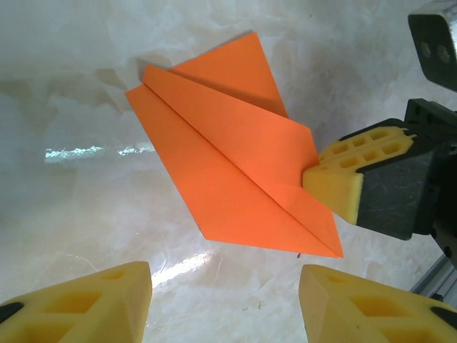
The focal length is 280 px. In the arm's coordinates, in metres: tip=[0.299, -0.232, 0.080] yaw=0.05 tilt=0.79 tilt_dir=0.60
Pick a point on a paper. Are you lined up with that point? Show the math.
Paper: pixel (235, 171)
Going straight down, the gripper lands at: (142, 233)
Gap right in the picture ≈ 0.052 m
Gap up in the picture ≈ 0.030 m
Picture right, in the arm's axes = (cos(yaw), sin(yaw)) = (cos(0.05), sin(0.05)) = (0.999, 0.050)
Picture up, in the arm's axes = (-sin(yaw), cos(yaw)) = (-0.050, 0.999)
Move = gap right × picture right + gap up × picture up = 0.052 × (0.999, 0.050) + 0.030 × (-0.050, 0.999) = (0.050, 0.033) m
New position = tip + move = (0.299, -0.232) + (0.050, 0.033) = (0.349, -0.199) m
Distance to move = √(0.050² + 0.033²) = 0.060 m
Lined up (within 0.02 m)? 0.060 ≥ 0.02, so no
